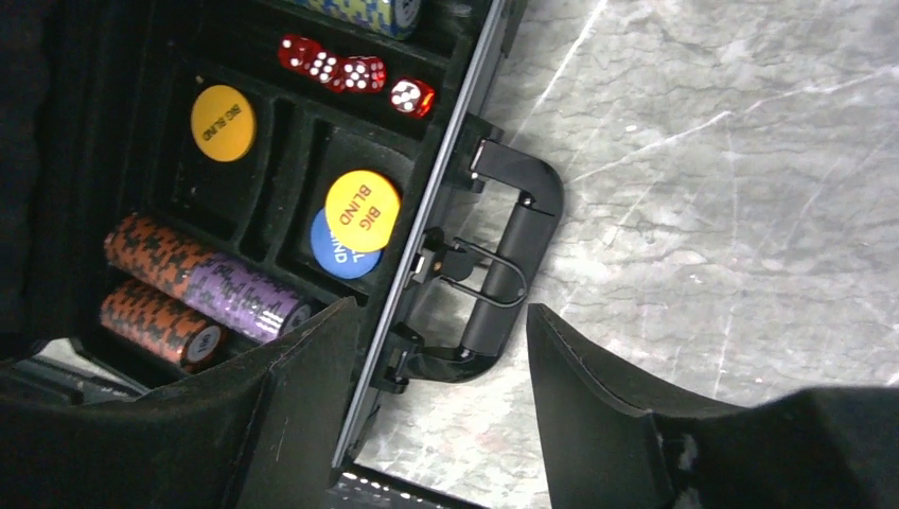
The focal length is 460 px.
fingertip closer (the handle seen at x=510, y=266 or the dice seen at x=350, y=71)	handle
